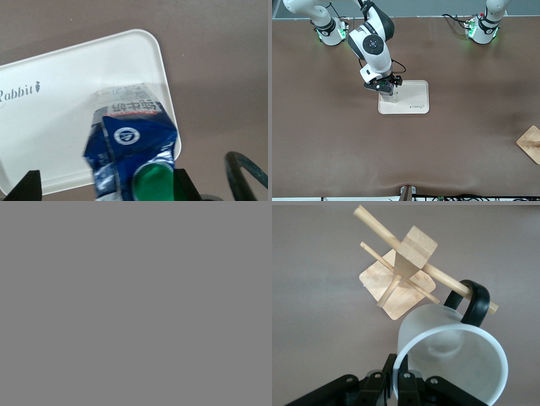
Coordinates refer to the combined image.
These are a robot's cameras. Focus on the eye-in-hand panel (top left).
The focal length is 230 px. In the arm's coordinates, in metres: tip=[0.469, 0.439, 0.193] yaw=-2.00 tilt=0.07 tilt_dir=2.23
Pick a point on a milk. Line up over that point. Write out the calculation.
Milk: pixel (129, 165)
Where the gripper would land: (107, 172)
Error right in the image ≈ 0.016 m
Error up in the image ≈ 0.008 m
Image right, in the arm's axes = (cos(yaw), sin(yaw)) = (cos(-2.00), sin(-2.00)) = (-0.416, -0.909)
Image up, in the arm's axes = (-sin(yaw), cos(yaw)) = (0.909, -0.416)
Move = error right * image right + error up * image up = 0.016 * (-0.416, -0.909) + 0.008 * (0.909, -0.416) = (0.001, -0.018) m
Target = tip + move = (0.469, 0.439) + (0.001, -0.018) = (0.470, 0.421) m
Length of the move = sqrt(0.001^2 + (-0.018)^2) = 0.018 m
Already lined up (within 0.02 m)? 0.018 < 0.02, so yes
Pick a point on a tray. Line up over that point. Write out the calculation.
Tray: pixel (57, 119)
Where the gripper would land: (107, 172)
Error right in the image ≈ -0.096 m
Error up in the image ≈ -0.018 m, ignoring height (the point only appears above the landing spot because of the viewpoint)
Image right, in the arm's axes = (cos(yaw), sin(yaw)) = (cos(-2.00), sin(-2.00)) = (-0.416, -0.909)
Image up, in the arm's axes = (-sin(yaw), cos(yaw)) = (0.909, -0.416)
Move = error right * image right + error up * image up = -0.096 * (-0.416, -0.909) + (-0.018) * (0.909, -0.416) = (0.024, 0.095) m
Target = tip + move = (0.469, 0.439) + (0.024, 0.095) = (0.493, 0.534) m
Length of the move = sqrt(0.024^2 + 0.095^2) = 0.098 m
Already lined up (within 0.02 m)? 0.098 >= 0.02, so no
